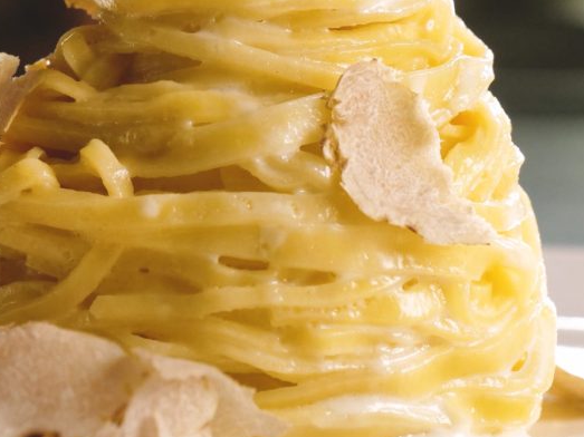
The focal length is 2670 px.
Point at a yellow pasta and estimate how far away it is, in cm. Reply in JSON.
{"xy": [251, 173], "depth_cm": 29.4}
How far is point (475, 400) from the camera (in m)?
0.297
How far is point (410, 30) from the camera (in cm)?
31.2
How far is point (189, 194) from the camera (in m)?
0.293
